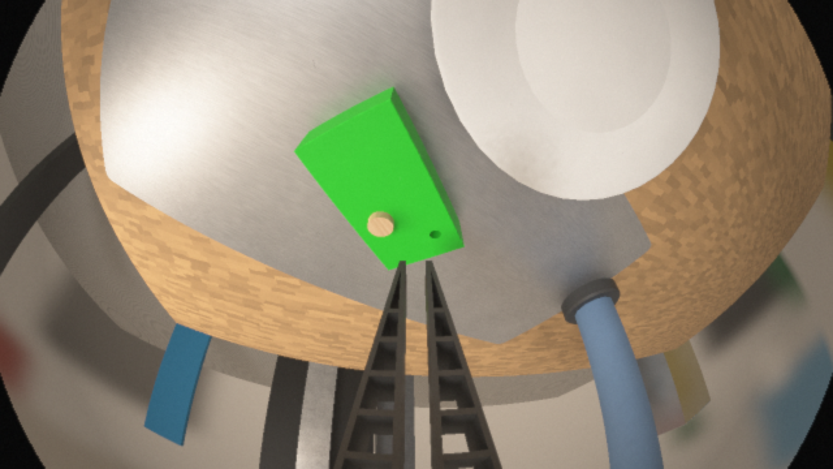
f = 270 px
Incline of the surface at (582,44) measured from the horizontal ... 0°
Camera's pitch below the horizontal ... 46°
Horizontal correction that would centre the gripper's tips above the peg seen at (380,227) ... 34 mm
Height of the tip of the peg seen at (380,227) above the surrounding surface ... 6 mm
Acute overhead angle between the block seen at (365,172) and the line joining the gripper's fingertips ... 66°
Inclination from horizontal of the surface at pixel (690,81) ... 21°
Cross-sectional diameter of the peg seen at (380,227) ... 17 mm
